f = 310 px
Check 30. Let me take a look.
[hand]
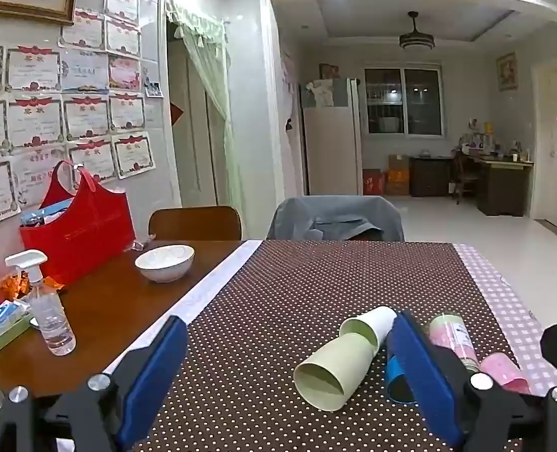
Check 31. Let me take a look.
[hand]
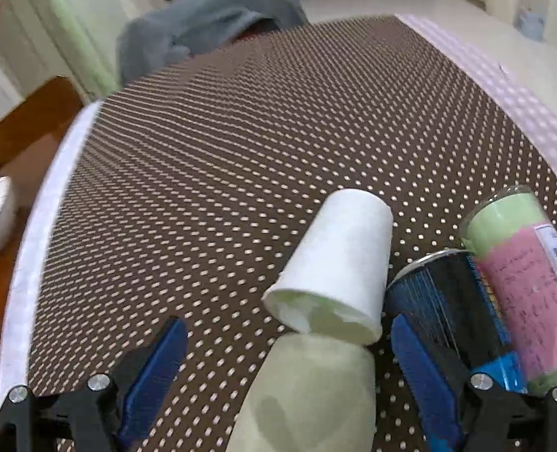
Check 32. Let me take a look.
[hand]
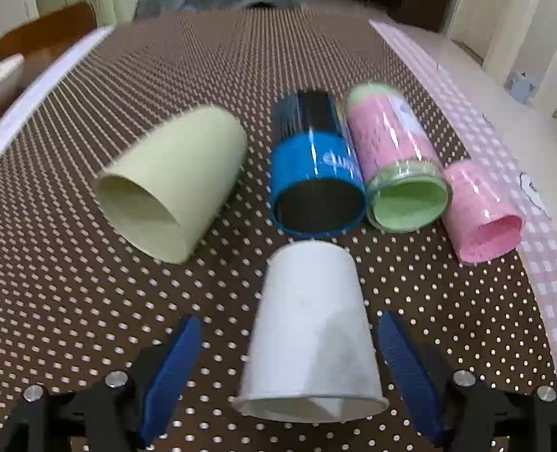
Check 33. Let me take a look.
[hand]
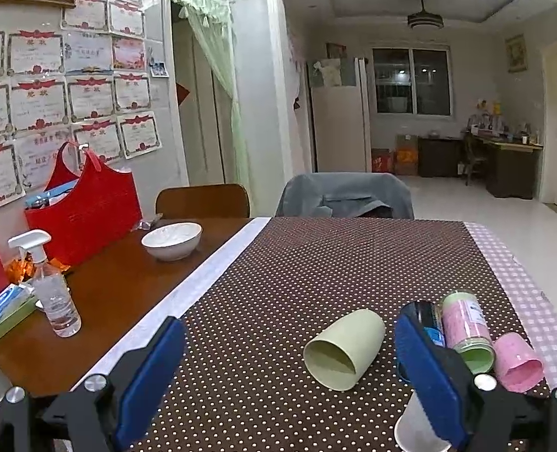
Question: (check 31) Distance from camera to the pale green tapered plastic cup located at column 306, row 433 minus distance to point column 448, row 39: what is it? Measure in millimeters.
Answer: -284

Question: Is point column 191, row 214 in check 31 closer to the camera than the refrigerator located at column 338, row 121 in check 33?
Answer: yep

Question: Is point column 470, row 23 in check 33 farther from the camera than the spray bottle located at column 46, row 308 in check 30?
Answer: yep

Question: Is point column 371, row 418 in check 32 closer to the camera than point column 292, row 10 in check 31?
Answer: yep

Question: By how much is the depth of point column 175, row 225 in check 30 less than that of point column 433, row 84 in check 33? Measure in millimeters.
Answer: 3047

